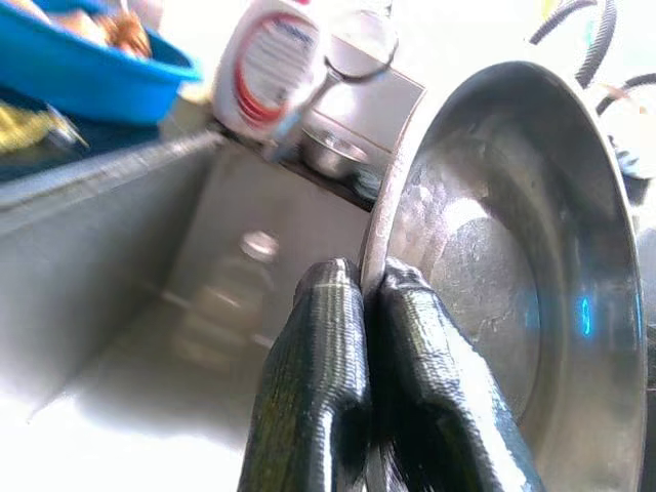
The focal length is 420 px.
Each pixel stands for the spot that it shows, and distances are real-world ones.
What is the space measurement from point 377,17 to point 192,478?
0.493 m

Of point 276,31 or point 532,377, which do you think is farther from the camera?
point 276,31

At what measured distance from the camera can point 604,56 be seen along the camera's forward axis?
0.255 meters

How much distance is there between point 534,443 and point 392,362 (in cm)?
14.7

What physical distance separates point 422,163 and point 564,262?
0.343 ft

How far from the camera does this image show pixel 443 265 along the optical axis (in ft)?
0.471

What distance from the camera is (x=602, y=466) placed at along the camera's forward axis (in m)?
0.171

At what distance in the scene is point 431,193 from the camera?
14.2 centimetres

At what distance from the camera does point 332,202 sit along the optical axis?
0.454m

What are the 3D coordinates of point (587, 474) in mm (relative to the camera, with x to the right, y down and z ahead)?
(108, 96, 171)

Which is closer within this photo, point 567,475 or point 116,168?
point 567,475

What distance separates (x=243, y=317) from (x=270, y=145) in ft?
0.623

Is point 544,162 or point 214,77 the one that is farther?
point 214,77

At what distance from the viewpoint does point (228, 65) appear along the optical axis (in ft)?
1.344

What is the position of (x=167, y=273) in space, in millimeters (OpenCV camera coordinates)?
(-184, 30, 456)

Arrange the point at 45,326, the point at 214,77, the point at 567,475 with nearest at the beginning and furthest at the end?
1. the point at 567,475
2. the point at 45,326
3. the point at 214,77

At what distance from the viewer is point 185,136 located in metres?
0.366

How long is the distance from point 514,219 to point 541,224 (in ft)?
0.063

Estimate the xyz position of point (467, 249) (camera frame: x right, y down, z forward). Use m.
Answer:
(0.052, 0.001, 0.156)

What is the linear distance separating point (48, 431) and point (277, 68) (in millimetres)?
382

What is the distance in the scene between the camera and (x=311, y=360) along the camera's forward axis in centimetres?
6.0

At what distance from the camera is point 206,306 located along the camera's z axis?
44.1 centimetres

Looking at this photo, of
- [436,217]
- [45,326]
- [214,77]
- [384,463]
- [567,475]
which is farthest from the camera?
[214,77]
